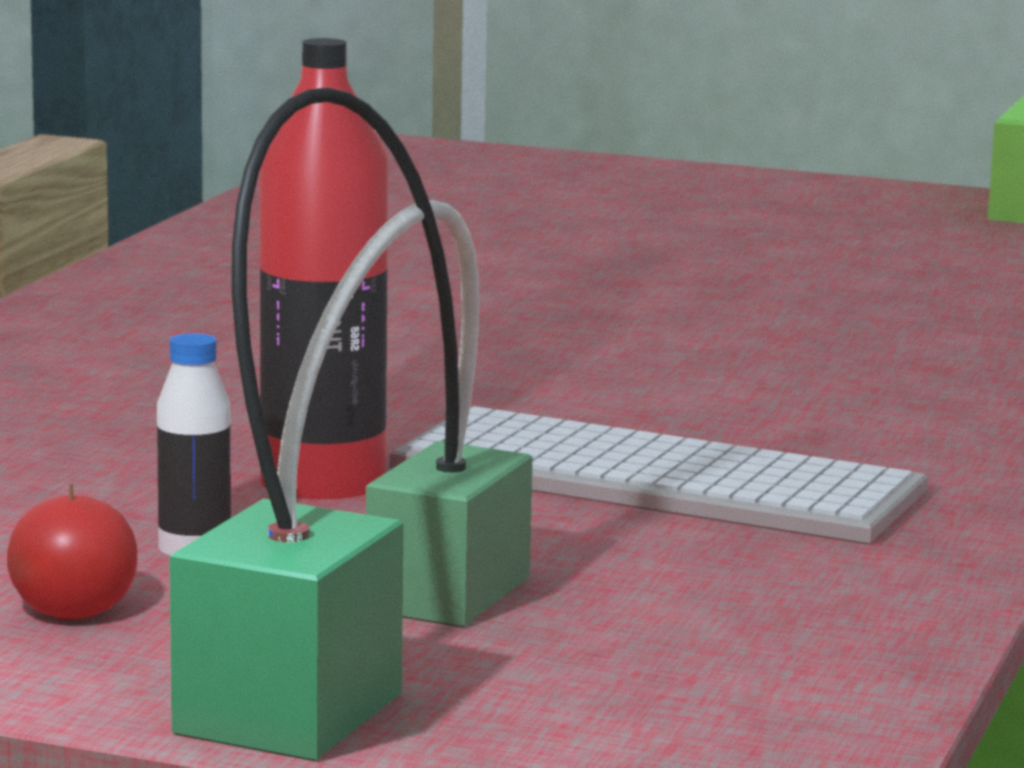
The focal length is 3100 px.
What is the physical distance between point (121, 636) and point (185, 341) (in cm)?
21.8

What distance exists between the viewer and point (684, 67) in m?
5.28

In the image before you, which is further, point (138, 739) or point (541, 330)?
point (541, 330)

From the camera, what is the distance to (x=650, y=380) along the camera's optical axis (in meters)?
2.44

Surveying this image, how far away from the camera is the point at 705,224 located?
116.92 inches

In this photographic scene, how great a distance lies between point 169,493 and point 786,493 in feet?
1.39

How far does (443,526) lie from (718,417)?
0.51 m

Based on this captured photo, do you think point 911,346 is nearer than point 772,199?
Yes

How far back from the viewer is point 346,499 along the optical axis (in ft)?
7.01

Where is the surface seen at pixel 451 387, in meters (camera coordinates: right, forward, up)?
(-0.037, 1.905, -0.002)

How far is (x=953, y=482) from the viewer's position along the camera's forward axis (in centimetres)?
220.1

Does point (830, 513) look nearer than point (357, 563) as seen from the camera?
No

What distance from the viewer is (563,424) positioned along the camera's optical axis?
7.417 feet

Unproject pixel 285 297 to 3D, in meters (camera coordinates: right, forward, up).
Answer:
(-0.154, 2.102, 0.059)

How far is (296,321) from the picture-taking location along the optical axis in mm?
2103

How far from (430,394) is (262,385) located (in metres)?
0.27

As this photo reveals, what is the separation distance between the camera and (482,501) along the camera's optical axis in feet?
6.22

